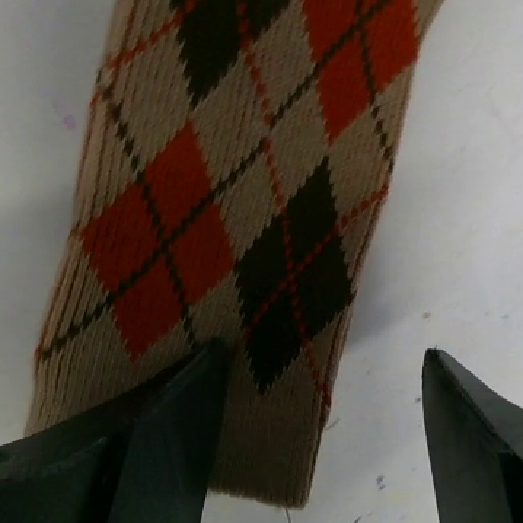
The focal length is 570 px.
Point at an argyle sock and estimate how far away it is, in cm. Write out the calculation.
Location: (254, 79)
Endpoints: (88, 134), (375, 222)
Size in the image = sqrt((375 - 88)^2 + (222 - 134)^2) = 300 px
Physical size ≈ 7.6 cm
Distance = focal length * physical size / size in the image = 570 * 7.6 / 300 = 14.4 cm
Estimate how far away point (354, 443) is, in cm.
19.3
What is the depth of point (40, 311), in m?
0.130
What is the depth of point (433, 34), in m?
0.165
